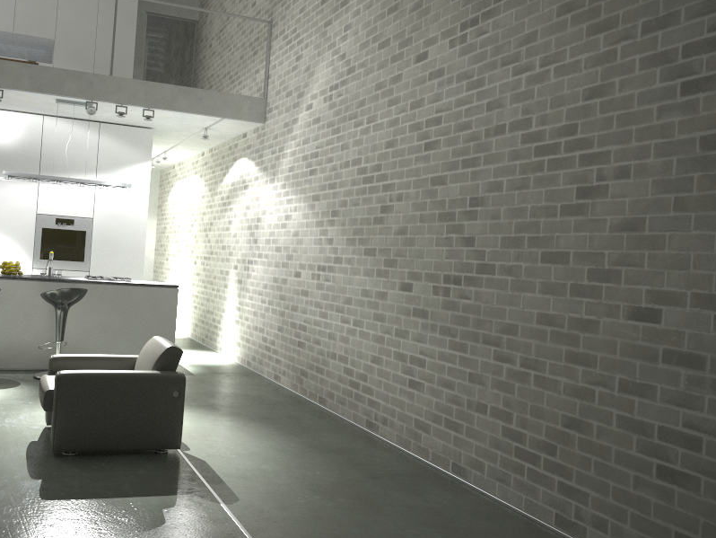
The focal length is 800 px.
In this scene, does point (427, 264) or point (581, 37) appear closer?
point (581, 37)

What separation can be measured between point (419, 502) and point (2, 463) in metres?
2.53

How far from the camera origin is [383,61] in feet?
21.9

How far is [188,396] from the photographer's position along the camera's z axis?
7487 mm

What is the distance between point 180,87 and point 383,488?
19.6ft

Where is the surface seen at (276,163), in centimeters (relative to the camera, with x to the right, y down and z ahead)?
(-94, -122, 914)

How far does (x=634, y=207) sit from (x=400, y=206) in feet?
8.23

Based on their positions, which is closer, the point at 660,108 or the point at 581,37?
the point at 660,108

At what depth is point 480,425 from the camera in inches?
198

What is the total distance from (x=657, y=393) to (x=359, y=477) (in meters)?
2.07

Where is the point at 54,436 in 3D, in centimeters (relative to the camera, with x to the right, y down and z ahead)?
(-193, 106, 500)

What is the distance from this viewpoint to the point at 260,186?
968cm

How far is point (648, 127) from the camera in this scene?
3.88 meters

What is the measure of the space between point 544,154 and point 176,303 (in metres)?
5.39

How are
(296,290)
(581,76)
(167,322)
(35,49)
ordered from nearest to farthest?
(581,76) → (296,290) → (167,322) → (35,49)

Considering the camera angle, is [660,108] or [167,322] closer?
[660,108]

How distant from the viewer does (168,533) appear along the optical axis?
3.81m

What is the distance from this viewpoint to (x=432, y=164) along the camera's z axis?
228 inches

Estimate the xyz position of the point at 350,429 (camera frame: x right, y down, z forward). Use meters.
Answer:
(-0.06, 1.31, 6.54)

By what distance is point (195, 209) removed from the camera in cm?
1297

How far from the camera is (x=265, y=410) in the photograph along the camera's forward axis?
7.11m

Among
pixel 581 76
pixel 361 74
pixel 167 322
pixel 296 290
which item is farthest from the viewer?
pixel 167 322

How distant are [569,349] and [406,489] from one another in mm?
1376
